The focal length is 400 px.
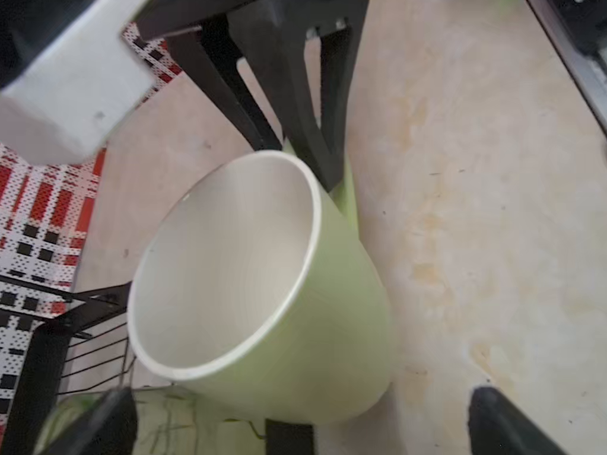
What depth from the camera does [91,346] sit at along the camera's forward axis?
538 mm

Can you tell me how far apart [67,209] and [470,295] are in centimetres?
72.6

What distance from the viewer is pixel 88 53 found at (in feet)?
0.26

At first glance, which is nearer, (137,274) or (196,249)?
(137,274)

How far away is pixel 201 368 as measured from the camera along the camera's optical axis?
4.69 inches

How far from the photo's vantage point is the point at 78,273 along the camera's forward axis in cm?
66.0

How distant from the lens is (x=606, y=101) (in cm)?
26.2

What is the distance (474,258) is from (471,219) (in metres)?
0.03

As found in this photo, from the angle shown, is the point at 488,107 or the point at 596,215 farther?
the point at 488,107

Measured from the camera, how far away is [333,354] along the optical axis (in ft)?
0.46

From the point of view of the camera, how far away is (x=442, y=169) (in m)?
0.32

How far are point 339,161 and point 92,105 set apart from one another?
11.3cm

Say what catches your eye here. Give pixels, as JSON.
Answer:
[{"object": "pale green ceramic mug", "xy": [277, 287]}]

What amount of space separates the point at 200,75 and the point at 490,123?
0.24m

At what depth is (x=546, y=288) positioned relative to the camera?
9.99 inches

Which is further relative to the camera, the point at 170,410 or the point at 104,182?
the point at 104,182

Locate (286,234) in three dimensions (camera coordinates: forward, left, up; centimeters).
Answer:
(18.6, 0.8, -0.2)

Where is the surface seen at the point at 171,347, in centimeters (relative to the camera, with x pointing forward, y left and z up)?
(14.6, 4.7, -3.9)
